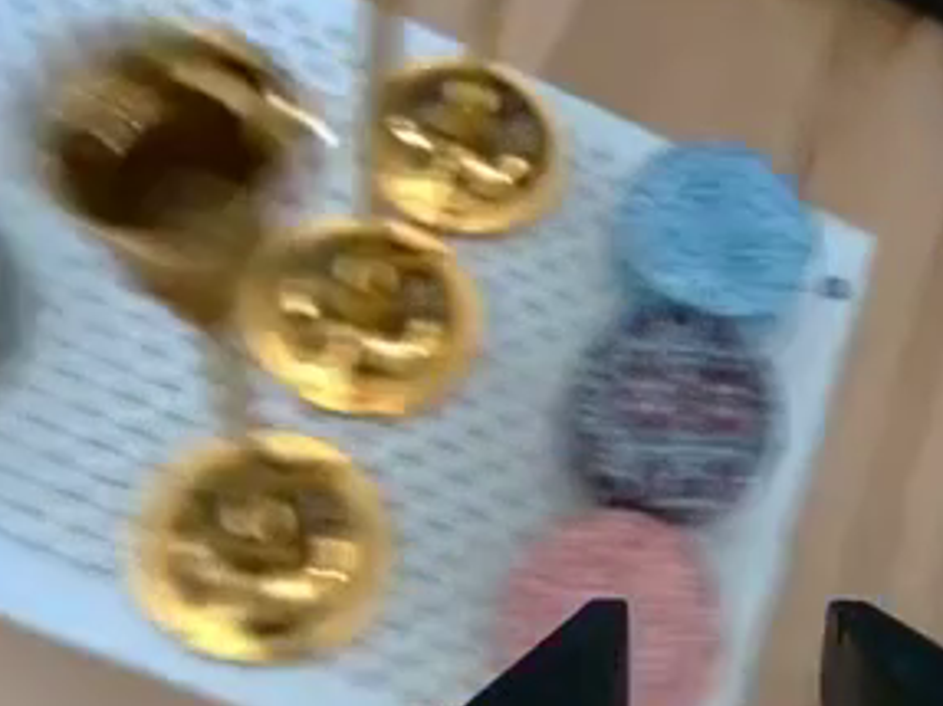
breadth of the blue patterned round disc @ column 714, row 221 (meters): 0.06
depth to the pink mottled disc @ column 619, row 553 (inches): 11
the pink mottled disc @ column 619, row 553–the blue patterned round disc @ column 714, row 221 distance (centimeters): 11
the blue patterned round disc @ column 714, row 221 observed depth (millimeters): 331
